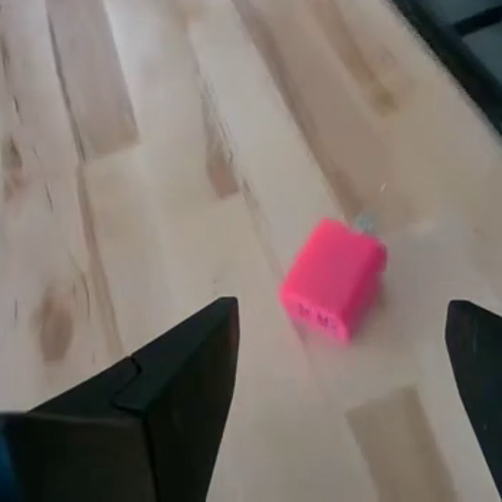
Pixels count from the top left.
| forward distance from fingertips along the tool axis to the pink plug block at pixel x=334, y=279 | 0.075 meters |
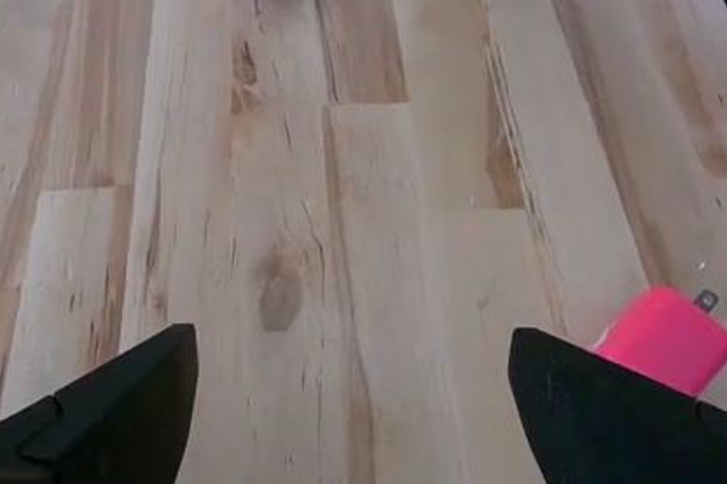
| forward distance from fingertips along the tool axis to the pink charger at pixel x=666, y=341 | 0.075 meters |
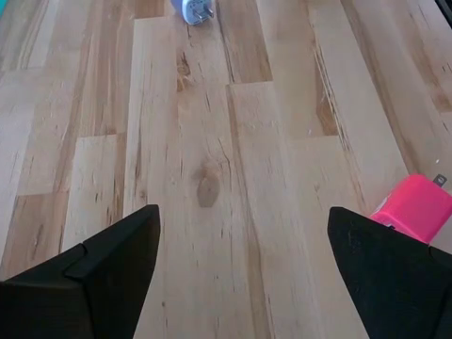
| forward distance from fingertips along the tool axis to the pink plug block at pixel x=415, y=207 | 0.073 meters |
